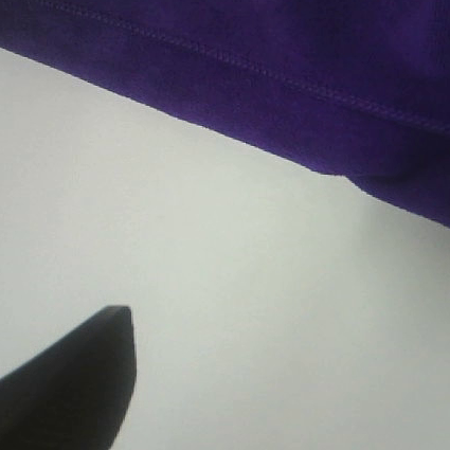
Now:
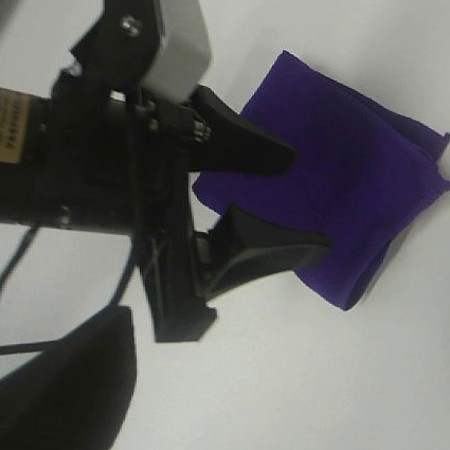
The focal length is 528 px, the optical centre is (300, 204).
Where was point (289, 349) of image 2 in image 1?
[244, 351]
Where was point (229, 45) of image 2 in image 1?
out of view
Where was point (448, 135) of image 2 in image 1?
out of view
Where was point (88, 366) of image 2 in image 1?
on the gripper
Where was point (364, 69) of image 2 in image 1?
out of view
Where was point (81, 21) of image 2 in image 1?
out of view
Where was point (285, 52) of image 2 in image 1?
out of view
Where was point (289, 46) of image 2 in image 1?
out of view
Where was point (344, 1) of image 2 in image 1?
out of view
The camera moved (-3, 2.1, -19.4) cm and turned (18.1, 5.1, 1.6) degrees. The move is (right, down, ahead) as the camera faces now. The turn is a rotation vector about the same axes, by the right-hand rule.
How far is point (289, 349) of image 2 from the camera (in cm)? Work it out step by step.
Match in image 1: (244, 351)
Lens distortion: small
With the camera's turn undone = (244, 351) rotated by (-18.1, -5.1, -1.6) degrees = (190, 562)
Shift in y = 562 - 349 = 213 px
Pixels from centre = 562 - 204 = 358 px
Depth = (focal length * move down - pixels from centre * move ahead) / shift = (528 * 2.1 - 358 * (-19.4)) / 213 = (1108.8 - (-6945.2)) / 213 = 8054 / 213 = 37.8 cm
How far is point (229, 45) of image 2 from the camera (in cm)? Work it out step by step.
Match in image 1: out of view, so can't triangulate
Estimated depth ≈ 43.3 cm
